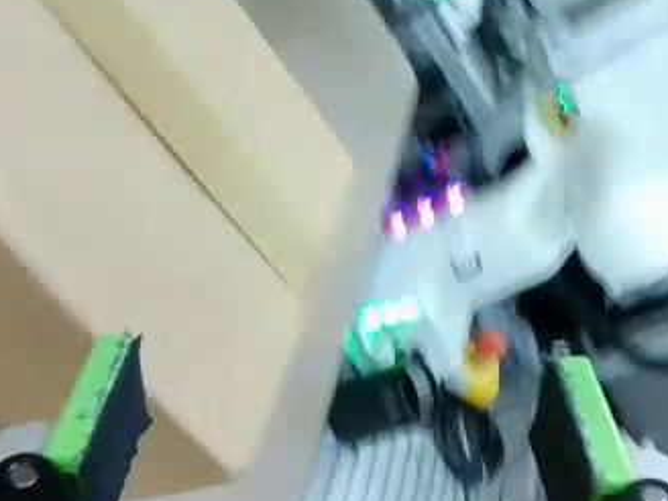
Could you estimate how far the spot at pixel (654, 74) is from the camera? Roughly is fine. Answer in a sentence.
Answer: As far as I can tell, the spot at pixel (654, 74) is 189 centimeters from the camera.
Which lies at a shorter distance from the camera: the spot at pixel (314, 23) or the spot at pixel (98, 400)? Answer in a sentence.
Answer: Between the spot at pixel (314, 23) and the spot at pixel (98, 400), the one more in the foreground is the spot at pixel (98, 400).
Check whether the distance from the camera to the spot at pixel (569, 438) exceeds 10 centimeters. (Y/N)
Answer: Y.
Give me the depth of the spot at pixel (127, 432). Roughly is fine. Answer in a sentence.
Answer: The image puts the spot at pixel (127, 432) at a depth of 14 centimeters.
